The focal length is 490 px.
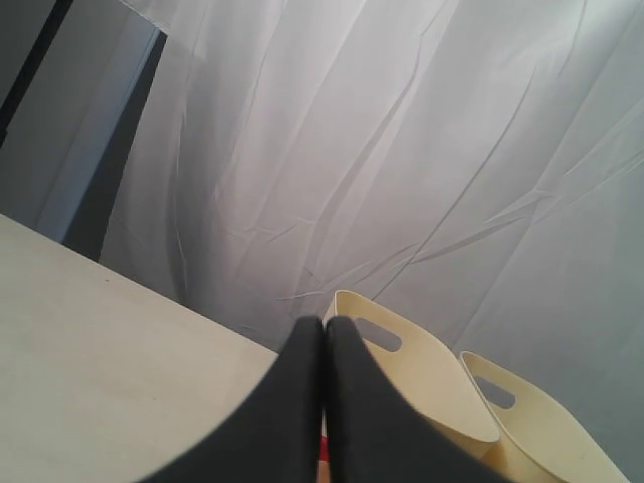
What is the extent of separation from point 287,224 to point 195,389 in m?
0.356

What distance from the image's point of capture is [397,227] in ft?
2.703

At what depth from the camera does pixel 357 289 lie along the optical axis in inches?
33.60

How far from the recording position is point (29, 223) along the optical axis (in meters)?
1.093

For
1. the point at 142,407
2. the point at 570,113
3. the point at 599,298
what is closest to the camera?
the point at 142,407

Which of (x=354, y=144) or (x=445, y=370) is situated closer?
(x=445, y=370)

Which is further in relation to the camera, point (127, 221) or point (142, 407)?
point (127, 221)

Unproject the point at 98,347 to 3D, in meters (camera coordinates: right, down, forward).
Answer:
(-0.235, 0.136, 0.529)

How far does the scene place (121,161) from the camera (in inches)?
39.38

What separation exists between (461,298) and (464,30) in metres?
0.430

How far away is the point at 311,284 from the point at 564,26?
0.564 metres

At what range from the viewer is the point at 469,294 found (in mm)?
842

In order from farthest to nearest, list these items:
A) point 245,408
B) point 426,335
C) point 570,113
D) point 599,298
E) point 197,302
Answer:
point 197,302
point 599,298
point 570,113
point 426,335
point 245,408

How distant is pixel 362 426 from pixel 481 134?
0.771 meters

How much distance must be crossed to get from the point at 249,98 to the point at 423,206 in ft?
1.109

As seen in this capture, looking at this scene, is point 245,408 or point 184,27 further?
point 184,27

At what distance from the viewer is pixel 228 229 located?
0.874 m

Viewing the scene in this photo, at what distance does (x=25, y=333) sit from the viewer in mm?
491

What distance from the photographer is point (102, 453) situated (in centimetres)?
41.0

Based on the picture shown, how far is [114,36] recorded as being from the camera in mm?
952

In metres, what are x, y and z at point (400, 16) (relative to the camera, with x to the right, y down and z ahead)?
(0.122, -0.308, 0.761)

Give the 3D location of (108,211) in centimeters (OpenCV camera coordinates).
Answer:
(-43.5, -1.4, 102.1)

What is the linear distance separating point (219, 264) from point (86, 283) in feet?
0.942
